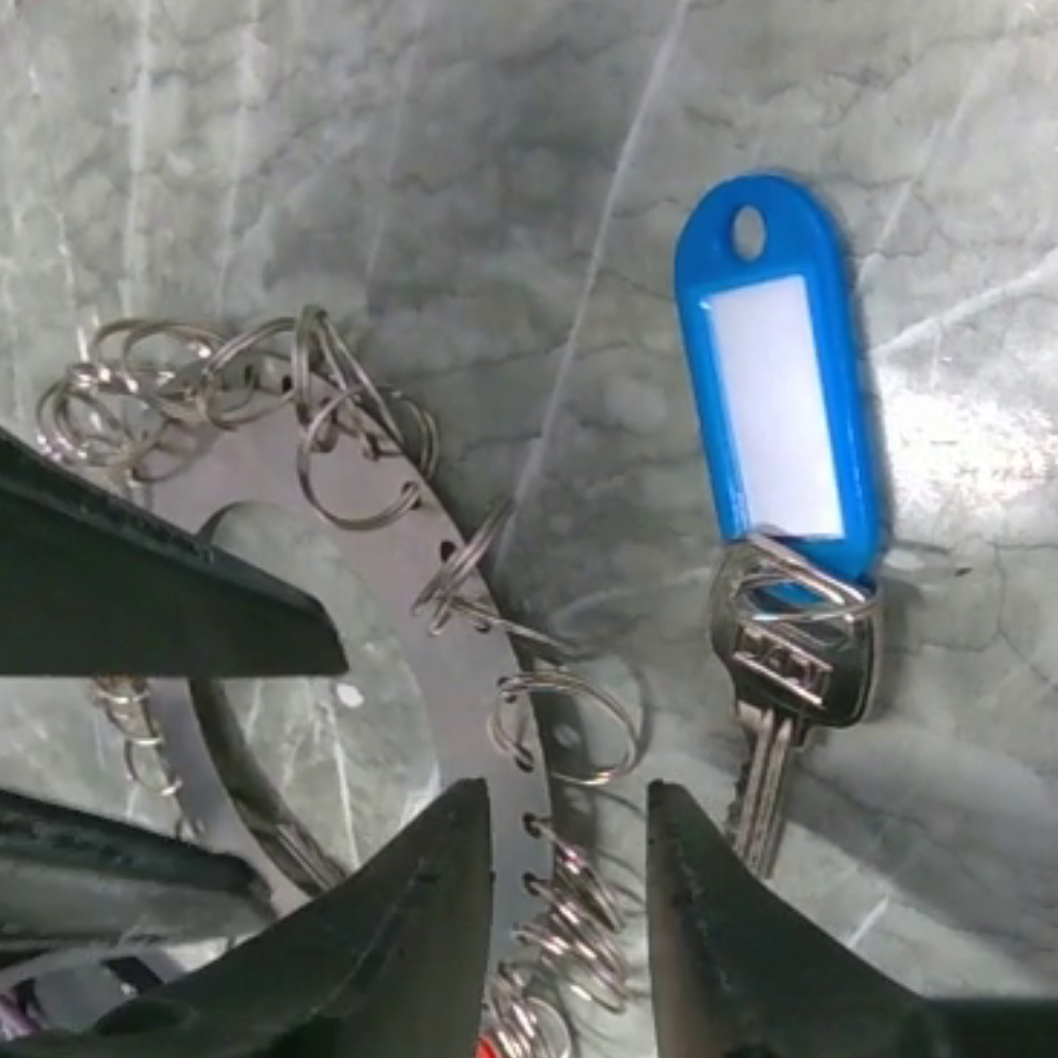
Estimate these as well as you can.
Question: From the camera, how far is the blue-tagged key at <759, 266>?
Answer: Depth: 12.5 centimeters.

